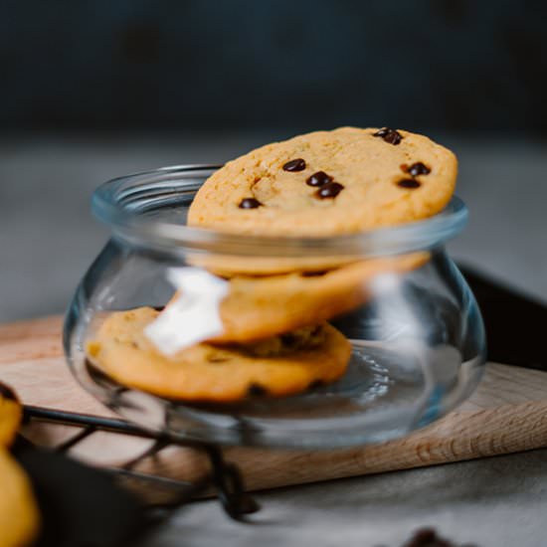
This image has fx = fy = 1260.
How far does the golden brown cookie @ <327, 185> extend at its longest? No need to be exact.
About 8cm

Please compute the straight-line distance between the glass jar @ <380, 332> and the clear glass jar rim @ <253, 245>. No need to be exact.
About 6cm

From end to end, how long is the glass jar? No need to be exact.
About 11cm

